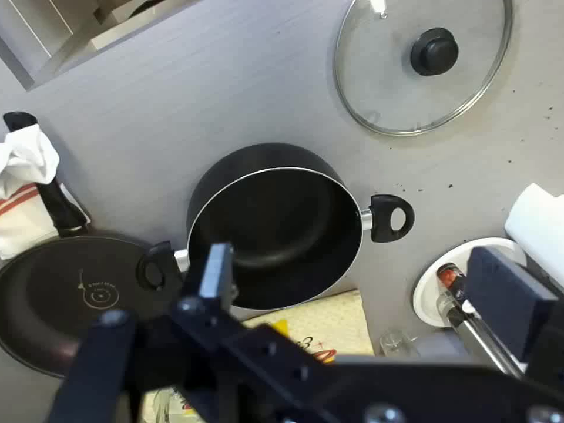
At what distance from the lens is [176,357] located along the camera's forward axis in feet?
0.348

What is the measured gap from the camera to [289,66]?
1.879 ft

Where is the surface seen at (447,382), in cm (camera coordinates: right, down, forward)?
(3.1, 3.3, 8.3)

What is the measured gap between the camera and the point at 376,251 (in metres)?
0.789

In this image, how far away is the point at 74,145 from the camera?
1.859 ft

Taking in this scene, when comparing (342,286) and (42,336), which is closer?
(42,336)

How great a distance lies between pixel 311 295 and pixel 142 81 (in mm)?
384

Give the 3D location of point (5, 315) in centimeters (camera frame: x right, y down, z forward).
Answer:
(-42.6, 16.1, 65.1)

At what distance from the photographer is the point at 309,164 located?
1.822 ft

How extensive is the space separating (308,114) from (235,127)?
105 millimetres

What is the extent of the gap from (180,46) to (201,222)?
0.244 metres

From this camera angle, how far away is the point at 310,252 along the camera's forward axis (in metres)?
0.709

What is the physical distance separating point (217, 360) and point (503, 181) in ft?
2.530

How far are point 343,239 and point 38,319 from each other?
512 millimetres

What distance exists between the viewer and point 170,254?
1.848ft

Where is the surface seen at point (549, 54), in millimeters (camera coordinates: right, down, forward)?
(386, -227, 637)

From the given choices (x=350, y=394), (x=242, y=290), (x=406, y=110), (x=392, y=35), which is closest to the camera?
(x=350, y=394)

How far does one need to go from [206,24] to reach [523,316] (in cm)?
50.0

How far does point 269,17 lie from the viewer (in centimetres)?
53.5

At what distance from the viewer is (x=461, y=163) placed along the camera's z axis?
0.714 m

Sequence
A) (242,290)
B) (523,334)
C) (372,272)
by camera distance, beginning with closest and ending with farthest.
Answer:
(523,334) → (242,290) → (372,272)

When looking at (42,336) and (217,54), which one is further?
(42,336)

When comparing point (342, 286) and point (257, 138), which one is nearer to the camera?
point (257, 138)
